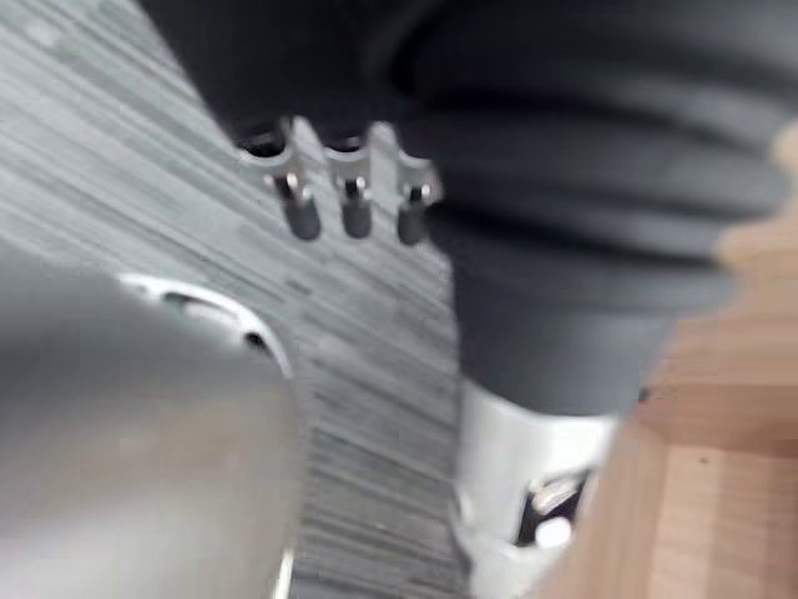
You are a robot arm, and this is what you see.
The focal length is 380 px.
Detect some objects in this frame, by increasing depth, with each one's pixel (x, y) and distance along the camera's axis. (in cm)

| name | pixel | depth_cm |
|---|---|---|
| silver metal object | [153, 433] | 8.4 |
| silver metal object | [523, 476] | 12.2 |

